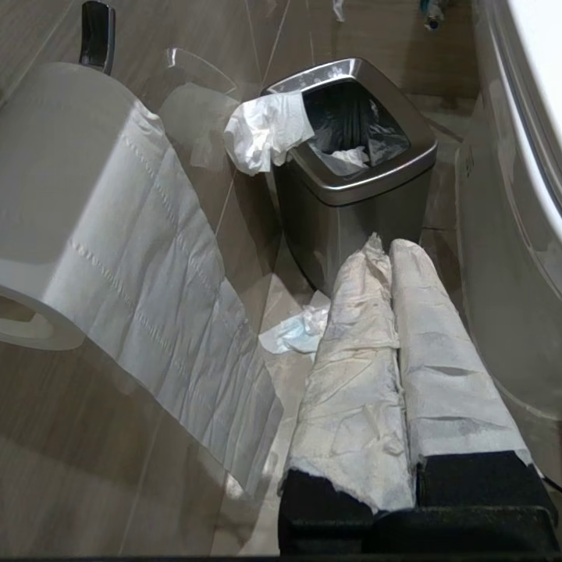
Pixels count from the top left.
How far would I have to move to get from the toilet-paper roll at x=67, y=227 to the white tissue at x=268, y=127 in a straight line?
About 487 millimeters
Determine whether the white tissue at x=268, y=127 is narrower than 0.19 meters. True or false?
True
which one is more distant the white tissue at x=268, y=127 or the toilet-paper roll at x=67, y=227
The white tissue
